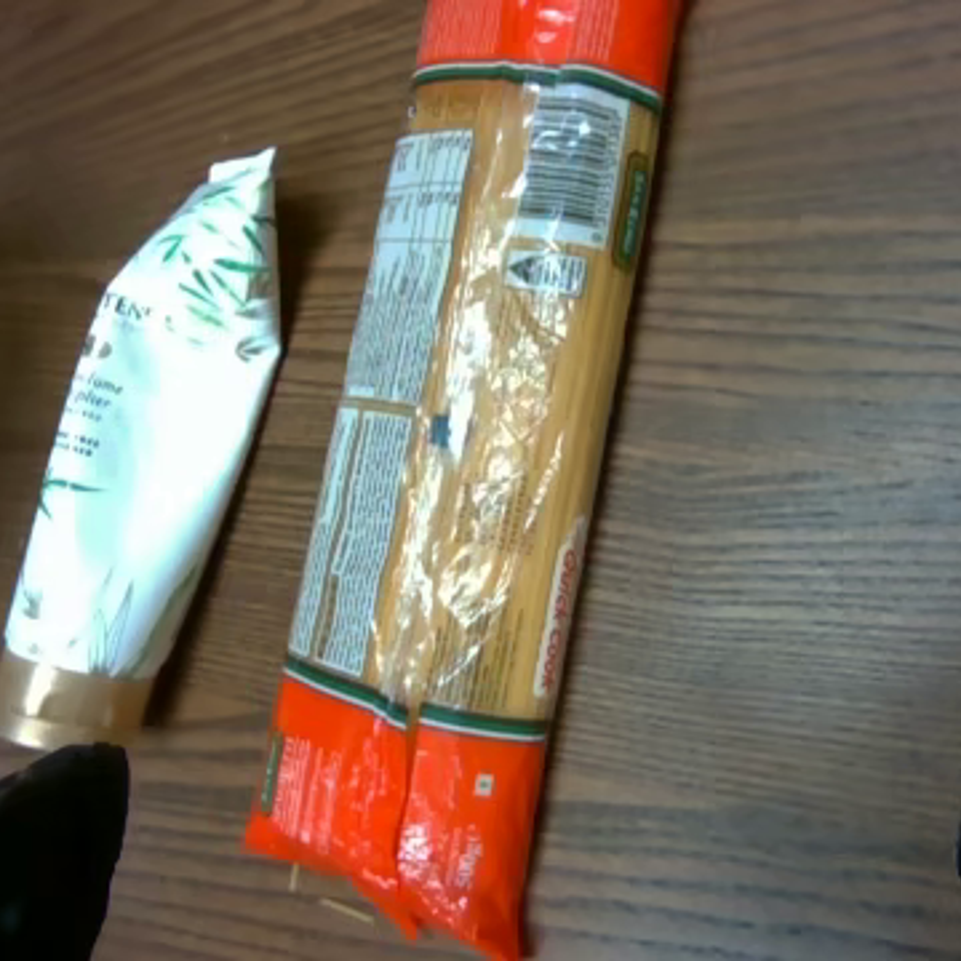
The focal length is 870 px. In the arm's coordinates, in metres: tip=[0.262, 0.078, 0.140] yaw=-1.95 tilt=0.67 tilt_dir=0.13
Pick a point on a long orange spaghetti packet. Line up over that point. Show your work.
Long orange spaghetti packet: pixel (447, 556)
Where the gripper would land: (741, 682)
Error right in the picture ≈ -0.074 m
Error up in the picture ≈ 0.033 m
Picture right, in the arm's axes = (cos(yaw), sin(yaw)) = (cos(-1.95), sin(-1.95)) = (-0.370, -0.929)
Picture up, in the arm's axes = (-sin(yaw), cos(yaw)) = (0.929, -0.370)
Move = error right × picture right + error up × picture up = -0.074 × (-0.370, -0.929) + 0.033 × (0.929, -0.370) = (0.058, 0.057) m
New position = tip + move = (0.262, 0.078) + (0.058, 0.057) = (0.320, 0.135) m
Length of the move = √(0.058² + 0.057²) = 0.081 m
Lined up to begin with (within 0.02 m)? 0.081 ≥ 0.02, so no
